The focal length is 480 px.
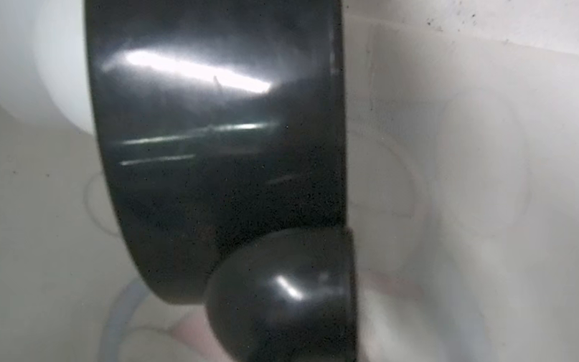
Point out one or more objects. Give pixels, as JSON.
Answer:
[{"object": "black round alarm clock", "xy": [215, 103]}]

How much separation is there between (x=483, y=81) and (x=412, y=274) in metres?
0.110

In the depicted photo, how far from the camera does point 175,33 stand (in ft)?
0.251

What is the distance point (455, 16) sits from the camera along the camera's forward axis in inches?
10.63

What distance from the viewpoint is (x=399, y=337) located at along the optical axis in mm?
190

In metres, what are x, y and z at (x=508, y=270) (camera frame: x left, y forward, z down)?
(-0.095, 0.206, 0.036)

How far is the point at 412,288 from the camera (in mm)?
200

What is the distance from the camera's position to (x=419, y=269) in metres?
0.204

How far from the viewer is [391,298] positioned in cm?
19.7

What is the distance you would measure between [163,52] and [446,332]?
16.1cm

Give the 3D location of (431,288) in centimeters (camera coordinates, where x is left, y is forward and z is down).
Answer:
(-6.0, 20.0, 4.2)

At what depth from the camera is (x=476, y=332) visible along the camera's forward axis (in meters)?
0.193

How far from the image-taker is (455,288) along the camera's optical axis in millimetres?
201
